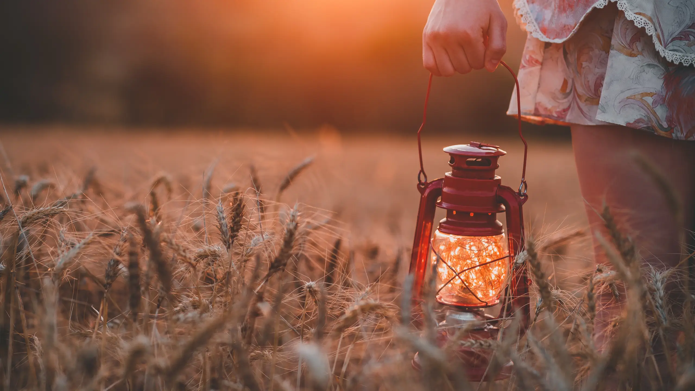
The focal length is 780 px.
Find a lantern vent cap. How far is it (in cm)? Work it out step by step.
Pixel: (474, 150)
Edge pixels: (444, 149), (506, 152)
Apparent size = √((506 − 444)² + (152 − 149)²) = 62 px
Real size ≈ 6.1 cm
Depth = focal length × real size / apparent size = 780 × 6.1 / 62 = 76.7 cm
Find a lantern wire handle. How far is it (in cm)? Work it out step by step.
Pixel: (425, 117)
Edge pixels: (417, 140), (520, 127)
Apparent size = √((520 − 417)² + (140 − 127)²) = 104 px
Real size ≈ 11.2 cm
Depth = focal length × real size / apparent size = 780 × 11.2 / 104 = 84.0 cm
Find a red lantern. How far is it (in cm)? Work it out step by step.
Pixel: (471, 246)
Edge pixels: (479, 380), (504, 65)
Apparent size = √((504 − 479)² + (380 − 65)²) = 316 px
Real size ≈ 31.6 cm
Depth = focal length × real size / apparent size = 780 × 31.6 / 316 = 78.0 cm
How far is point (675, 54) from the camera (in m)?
0.731
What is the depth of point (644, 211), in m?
0.780
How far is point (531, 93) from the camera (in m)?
0.853
